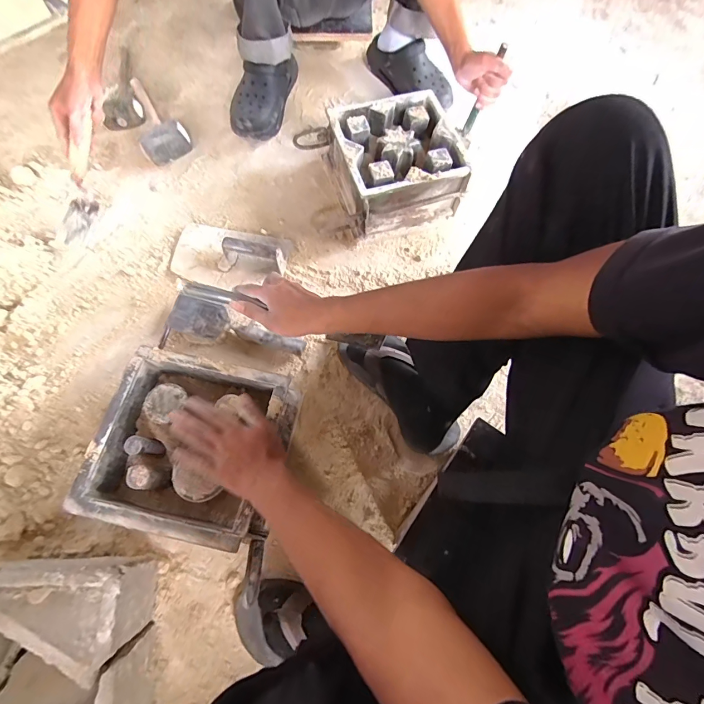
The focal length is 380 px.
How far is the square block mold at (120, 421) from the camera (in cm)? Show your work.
Edge pixels: (71, 487), (267, 536)
Physical span ≈ 30.2 cm
Span in pixels = √((267 − 71)² + (536 − 487)²) = 202 px
Distance from the camera = focal length × physical span ÷ span in pixels = 380 × 30.2 ÷ 202 = 56.8 cm
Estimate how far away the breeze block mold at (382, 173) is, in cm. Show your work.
Edge pixels: (321, 211), (470, 177)
Physical span ≈ 31.8 cm
Span in pixels = √((470 − 321)² + (211 − 177)²) = 153 px
Distance from the camera = focal length × physical span ÷ span in pixels = 380 × 31.8 ÷ 153 = 79.0 cm
